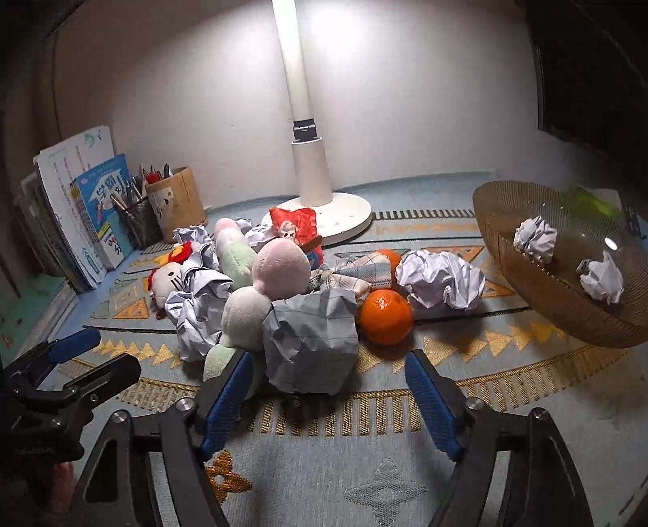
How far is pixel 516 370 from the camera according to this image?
0.457ft

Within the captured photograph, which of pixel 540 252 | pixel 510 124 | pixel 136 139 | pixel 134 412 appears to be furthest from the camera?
pixel 136 139

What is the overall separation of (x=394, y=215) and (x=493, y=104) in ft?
0.986

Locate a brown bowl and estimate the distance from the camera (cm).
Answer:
[506, 243], 14.2 cm

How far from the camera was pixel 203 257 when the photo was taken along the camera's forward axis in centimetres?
21.3

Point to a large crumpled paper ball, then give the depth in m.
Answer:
(310, 343), 0.133 m

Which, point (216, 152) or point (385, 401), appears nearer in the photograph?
point (385, 401)

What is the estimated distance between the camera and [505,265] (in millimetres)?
158

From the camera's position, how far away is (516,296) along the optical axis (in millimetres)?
193

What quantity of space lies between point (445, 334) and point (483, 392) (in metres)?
0.058

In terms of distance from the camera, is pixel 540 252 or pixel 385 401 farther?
pixel 540 252

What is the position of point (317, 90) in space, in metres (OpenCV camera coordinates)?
(-0.015, -0.313, 0.307)

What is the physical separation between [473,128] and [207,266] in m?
0.460

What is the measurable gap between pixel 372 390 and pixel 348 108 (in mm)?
394

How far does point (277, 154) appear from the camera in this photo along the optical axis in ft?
1.251

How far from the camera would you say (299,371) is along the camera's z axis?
0.439 ft

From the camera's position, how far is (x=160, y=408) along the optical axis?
0.153 m

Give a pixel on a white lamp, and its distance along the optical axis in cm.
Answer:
(310, 170), 32.8 cm

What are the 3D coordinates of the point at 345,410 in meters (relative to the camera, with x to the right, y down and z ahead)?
(0.012, 0.079, 0.146)

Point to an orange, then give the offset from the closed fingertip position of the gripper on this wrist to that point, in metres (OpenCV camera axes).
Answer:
[385,318], offset (0.038, -0.015, 0.034)

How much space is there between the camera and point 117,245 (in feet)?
1.226
